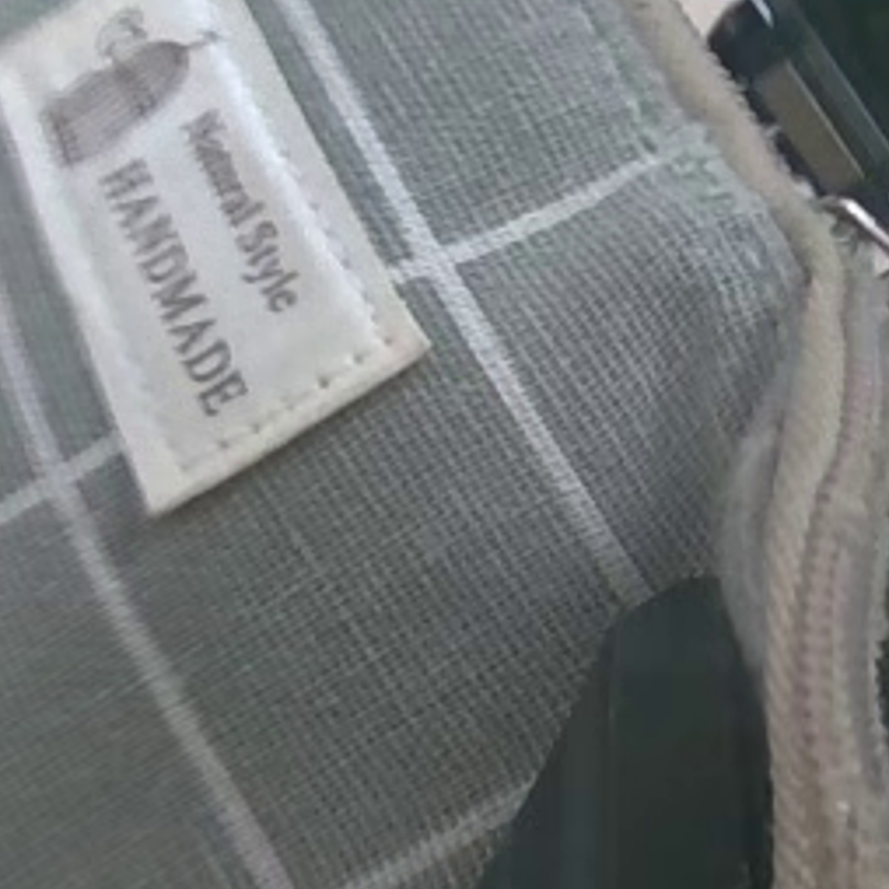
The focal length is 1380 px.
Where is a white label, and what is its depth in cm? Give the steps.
Position in the image: (201, 218)
Edge pixels: (61, 277), (316, 145)
Size in pixels = sqrt((316 - 61)^2 + (277 - 145)^2) = 287 px
Real size: about 2.4 cm
Depth = focal length * real size / size in pixels = 1380 * 2.4 / 287 = 11.5 cm
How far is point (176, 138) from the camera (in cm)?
11.9
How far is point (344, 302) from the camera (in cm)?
10.7
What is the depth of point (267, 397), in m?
0.11
